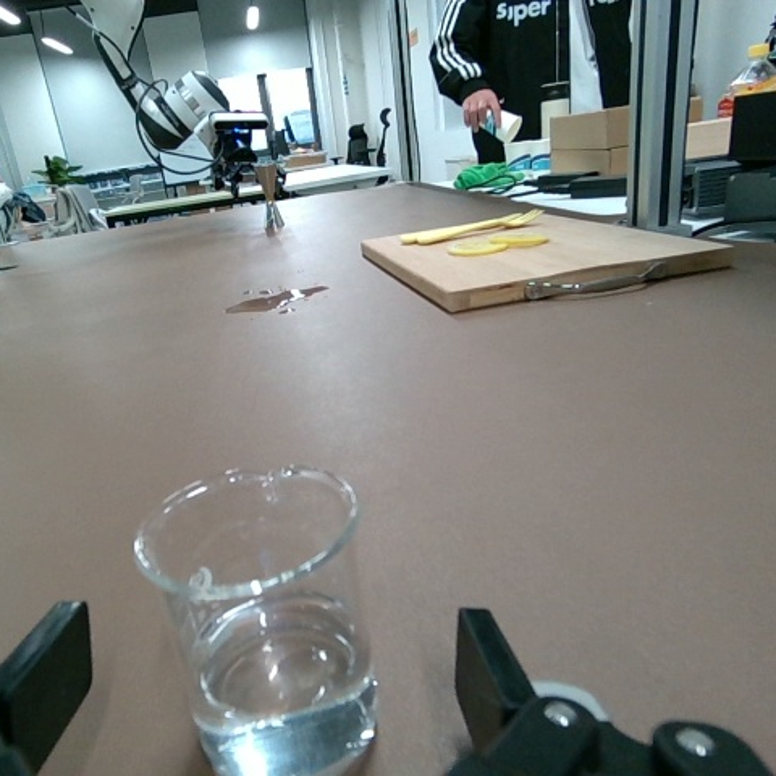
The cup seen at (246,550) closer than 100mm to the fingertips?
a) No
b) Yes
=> b) Yes
